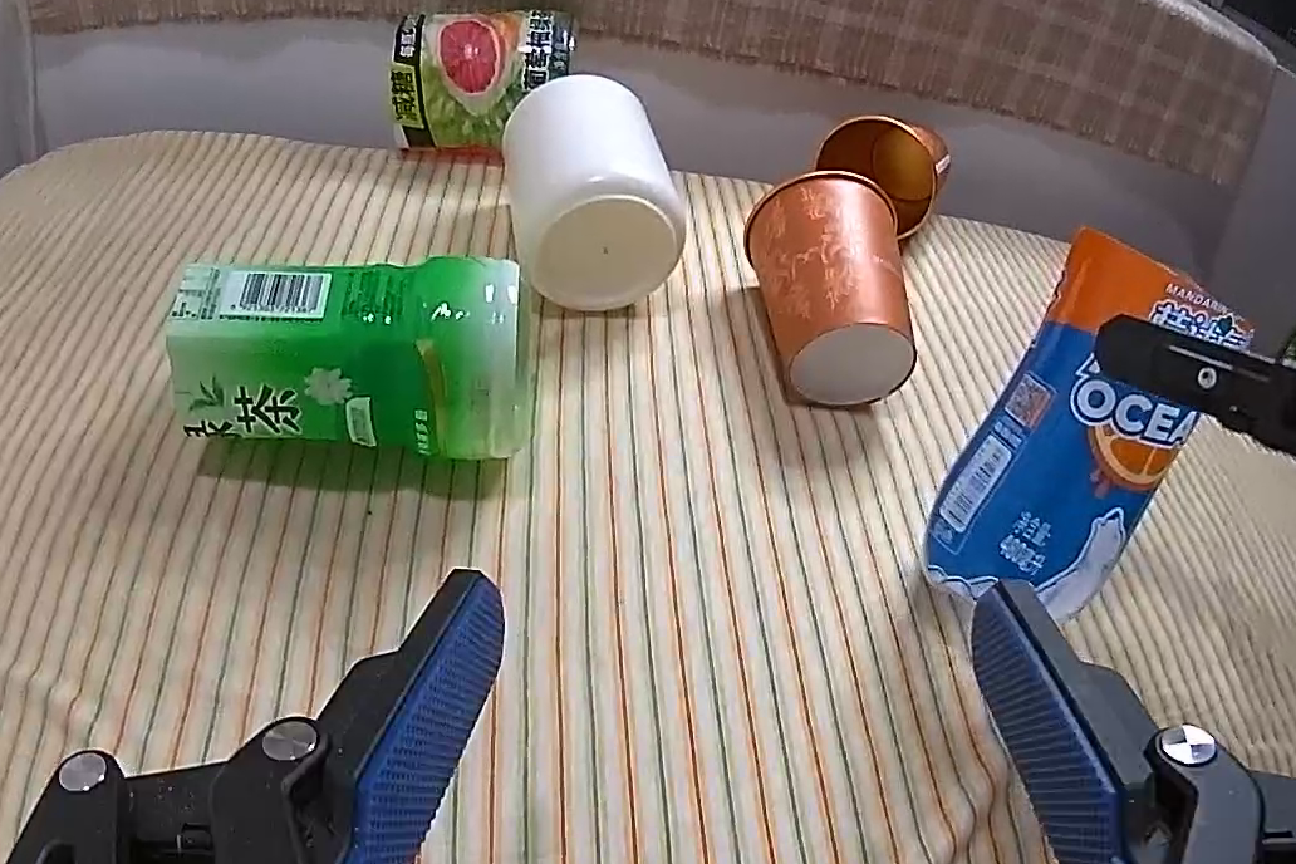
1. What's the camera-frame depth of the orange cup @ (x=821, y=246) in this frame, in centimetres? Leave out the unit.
30.7
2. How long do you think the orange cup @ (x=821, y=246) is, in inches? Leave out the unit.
4.0
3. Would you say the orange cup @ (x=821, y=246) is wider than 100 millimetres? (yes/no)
No.
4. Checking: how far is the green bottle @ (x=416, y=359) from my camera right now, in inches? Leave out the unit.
8.2
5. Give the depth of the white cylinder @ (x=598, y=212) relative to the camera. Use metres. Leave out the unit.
0.286
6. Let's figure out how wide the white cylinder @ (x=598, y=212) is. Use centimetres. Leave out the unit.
6.6
